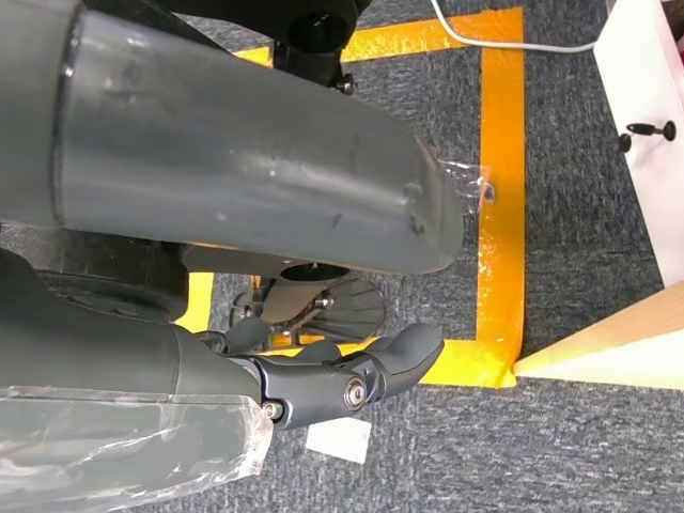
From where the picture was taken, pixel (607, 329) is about 21 cm away.
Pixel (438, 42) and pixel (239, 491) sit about 75 cm from each other.
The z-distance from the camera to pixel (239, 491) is 65 cm.
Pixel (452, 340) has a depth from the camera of 64 cm.
